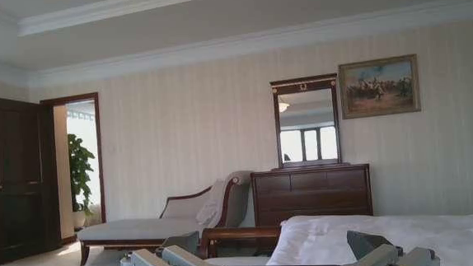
1. Quick check: width of the framed painting?
[A] 1.4 ft [B] 4.5 ft [C] 2.6 ft
C
2. Quick one: depth of the framed painting?
[A] 11.2 ft [B] 5.1 ft
A
